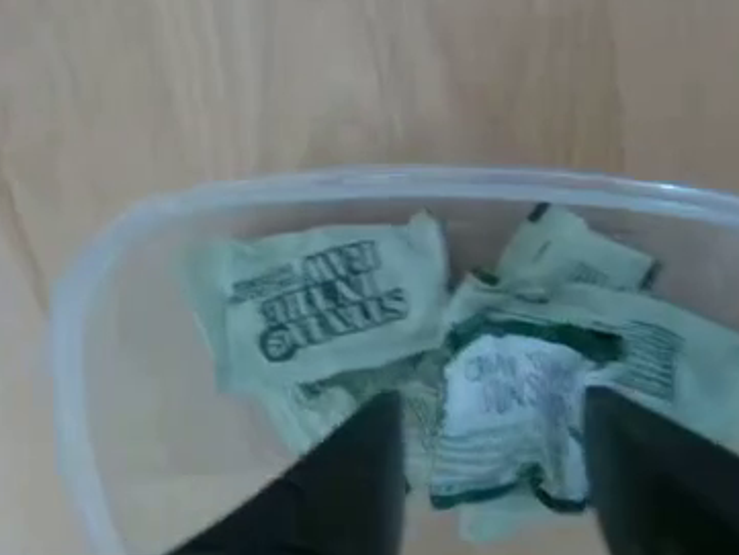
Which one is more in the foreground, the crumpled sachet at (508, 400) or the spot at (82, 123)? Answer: crumpled sachet at (508, 400)
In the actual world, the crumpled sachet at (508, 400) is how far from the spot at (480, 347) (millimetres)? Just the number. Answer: 10
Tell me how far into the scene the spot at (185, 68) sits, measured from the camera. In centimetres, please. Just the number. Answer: 14.3
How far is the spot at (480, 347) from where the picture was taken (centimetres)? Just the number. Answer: 11.0
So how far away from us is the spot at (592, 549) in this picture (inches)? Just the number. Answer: 6.0
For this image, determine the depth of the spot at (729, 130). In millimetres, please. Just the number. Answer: 122
